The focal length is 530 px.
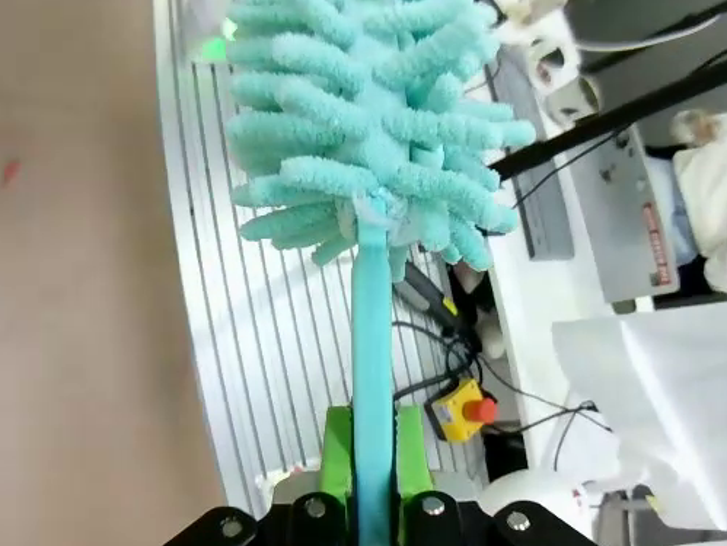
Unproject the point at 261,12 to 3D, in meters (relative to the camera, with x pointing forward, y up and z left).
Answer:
(0.111, 0.060, 0.023)

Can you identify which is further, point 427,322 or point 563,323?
point 427,322

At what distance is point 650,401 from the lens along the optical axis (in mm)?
642

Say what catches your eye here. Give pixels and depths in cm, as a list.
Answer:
- duster (364, 98): 11.0 cm

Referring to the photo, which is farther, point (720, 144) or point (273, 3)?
point (720, 144)

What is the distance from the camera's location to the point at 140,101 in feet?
1.65

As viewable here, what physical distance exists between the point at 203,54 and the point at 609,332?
0.69 metres

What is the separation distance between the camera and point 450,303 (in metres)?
0.87

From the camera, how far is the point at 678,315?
0.55 m

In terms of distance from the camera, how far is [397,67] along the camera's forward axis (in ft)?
0.36

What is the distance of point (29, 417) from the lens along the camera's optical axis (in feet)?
1.25

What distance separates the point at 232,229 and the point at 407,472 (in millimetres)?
618

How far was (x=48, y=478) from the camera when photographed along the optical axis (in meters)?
0.38

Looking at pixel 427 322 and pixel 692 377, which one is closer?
pixel 692 377

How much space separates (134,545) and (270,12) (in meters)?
0.46

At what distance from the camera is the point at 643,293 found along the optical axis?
0.90 meters

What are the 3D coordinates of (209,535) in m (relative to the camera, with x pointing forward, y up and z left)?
(0.087, -0.049, 0.029)

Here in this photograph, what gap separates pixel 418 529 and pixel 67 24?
1.943 ft
